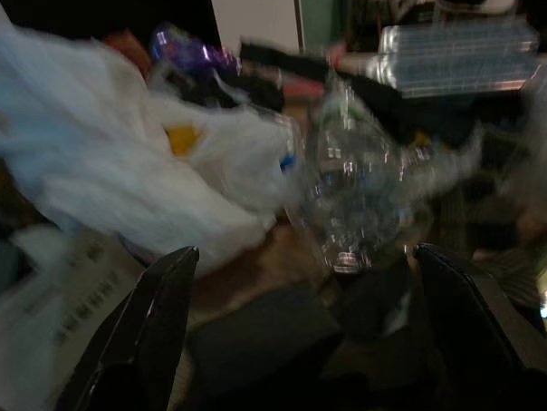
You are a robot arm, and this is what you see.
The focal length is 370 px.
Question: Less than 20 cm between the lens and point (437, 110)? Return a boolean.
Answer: False

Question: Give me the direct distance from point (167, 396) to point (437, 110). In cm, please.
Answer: 27.5 cm

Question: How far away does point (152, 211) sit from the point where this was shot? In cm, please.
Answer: 15.6 cm

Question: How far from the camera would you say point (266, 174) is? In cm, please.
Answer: 22.4 cm

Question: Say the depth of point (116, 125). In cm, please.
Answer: 19.0 cm

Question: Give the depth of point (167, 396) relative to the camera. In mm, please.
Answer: 83 mm

